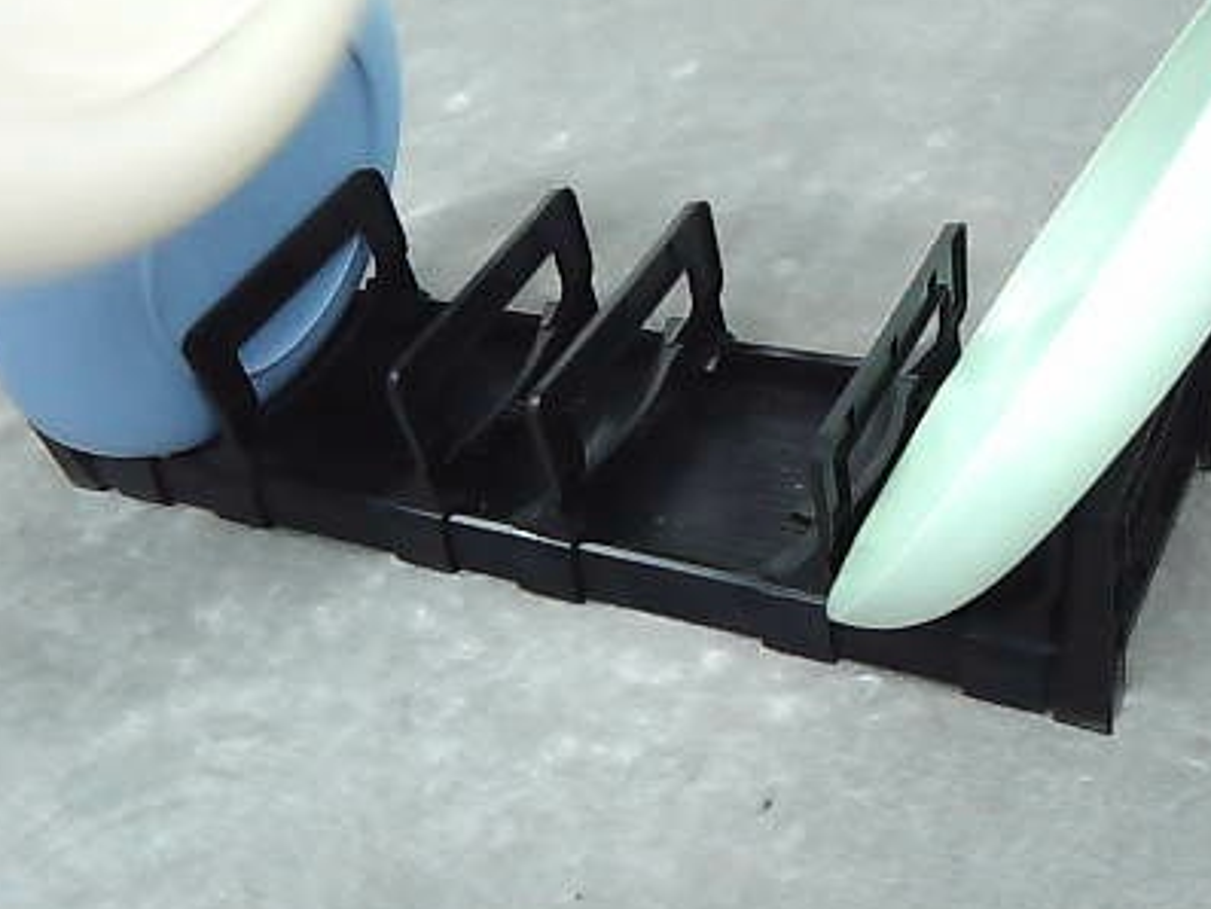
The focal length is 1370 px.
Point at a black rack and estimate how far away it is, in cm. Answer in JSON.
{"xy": [581, 452], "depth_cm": 40.6}
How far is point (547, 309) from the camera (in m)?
0.486
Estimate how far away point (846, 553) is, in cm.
38.0
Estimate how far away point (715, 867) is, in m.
0.360
